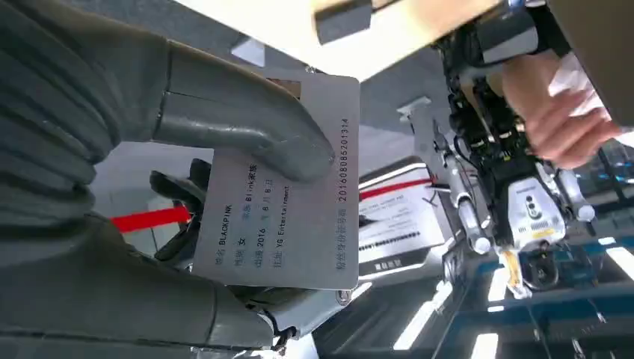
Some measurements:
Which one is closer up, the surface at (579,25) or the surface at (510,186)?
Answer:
the surface at (579,25)
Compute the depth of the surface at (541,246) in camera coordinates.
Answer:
about 174 cm
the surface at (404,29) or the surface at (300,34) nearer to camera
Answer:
the surface at (300,34)
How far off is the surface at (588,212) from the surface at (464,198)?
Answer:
about 65 cm
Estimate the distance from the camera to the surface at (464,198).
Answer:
about 184 cm
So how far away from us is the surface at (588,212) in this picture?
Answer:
about 176 cm
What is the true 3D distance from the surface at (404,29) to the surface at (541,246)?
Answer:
about 176 cm
